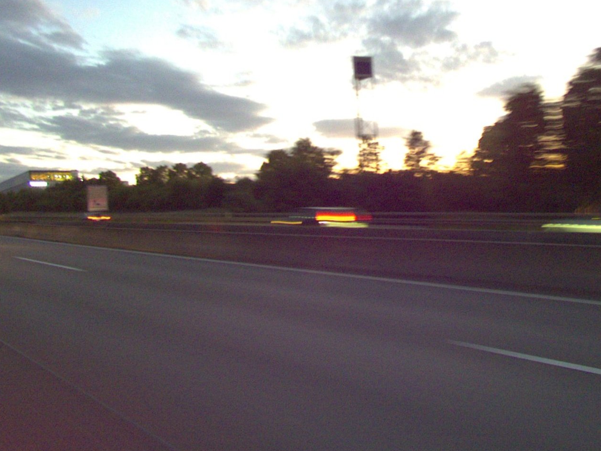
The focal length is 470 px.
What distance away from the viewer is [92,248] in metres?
23.4

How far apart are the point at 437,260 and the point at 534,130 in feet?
84.6

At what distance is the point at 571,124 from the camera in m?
29.4

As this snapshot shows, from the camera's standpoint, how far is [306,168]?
5622 cm

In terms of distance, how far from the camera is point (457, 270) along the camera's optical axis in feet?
31.6

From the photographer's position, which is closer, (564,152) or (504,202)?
(564,152)

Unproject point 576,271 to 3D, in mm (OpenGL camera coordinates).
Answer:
(4868, -808, -7957)

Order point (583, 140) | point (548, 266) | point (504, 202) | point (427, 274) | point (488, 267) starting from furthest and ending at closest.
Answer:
point (504, 202)
point (583, 140)
point (427, 274)
point (488, 267)
point (548, 266)

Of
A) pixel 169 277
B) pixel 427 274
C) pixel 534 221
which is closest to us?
pixel 427 274

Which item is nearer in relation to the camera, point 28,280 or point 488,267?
point 488,267

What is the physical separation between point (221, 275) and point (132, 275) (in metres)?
2.24

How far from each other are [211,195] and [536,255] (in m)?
67.0

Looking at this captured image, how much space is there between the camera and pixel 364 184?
6068cm

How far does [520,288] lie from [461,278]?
1243mm

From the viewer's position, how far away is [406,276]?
10.5 m

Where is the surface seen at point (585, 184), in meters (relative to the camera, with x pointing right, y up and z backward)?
(22.96, 3.17, -35.99)

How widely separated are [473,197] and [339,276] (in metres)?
29.3

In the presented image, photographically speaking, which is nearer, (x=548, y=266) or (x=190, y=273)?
(x=548, y=266)

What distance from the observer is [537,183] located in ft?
107

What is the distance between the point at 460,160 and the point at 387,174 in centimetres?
1839

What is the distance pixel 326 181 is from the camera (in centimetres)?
5768

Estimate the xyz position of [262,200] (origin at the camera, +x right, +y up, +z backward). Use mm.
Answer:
(-4710, 3093, -61130)

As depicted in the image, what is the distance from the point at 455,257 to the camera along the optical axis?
970cm
